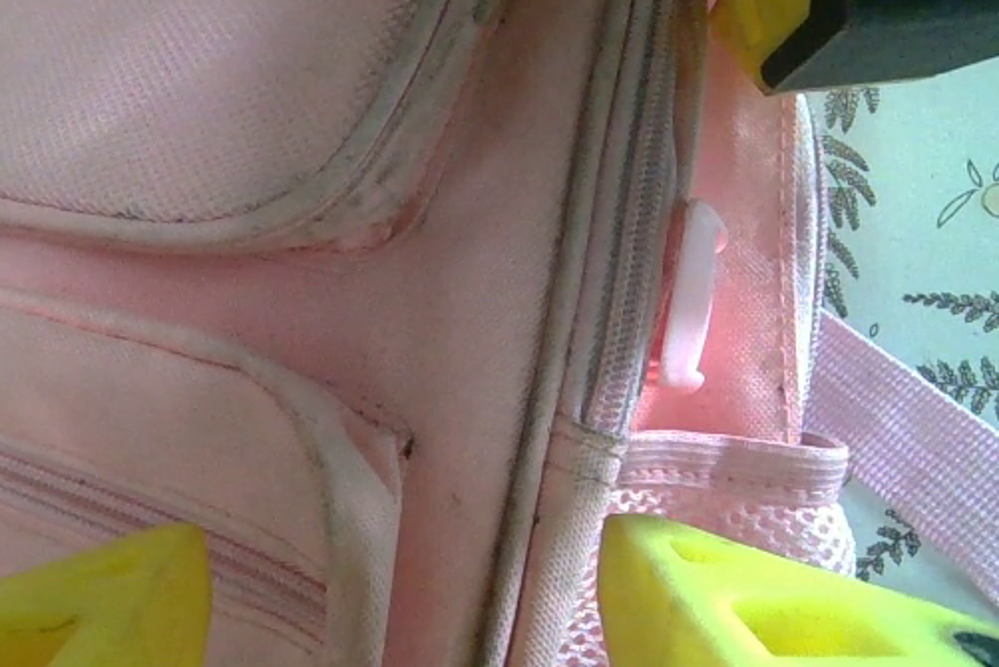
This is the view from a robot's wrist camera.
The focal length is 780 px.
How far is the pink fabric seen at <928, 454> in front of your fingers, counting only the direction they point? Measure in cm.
6.0 centimeters.

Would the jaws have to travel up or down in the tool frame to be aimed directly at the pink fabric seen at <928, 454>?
Down.

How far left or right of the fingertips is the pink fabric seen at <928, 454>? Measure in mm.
Right 112 millimeters.

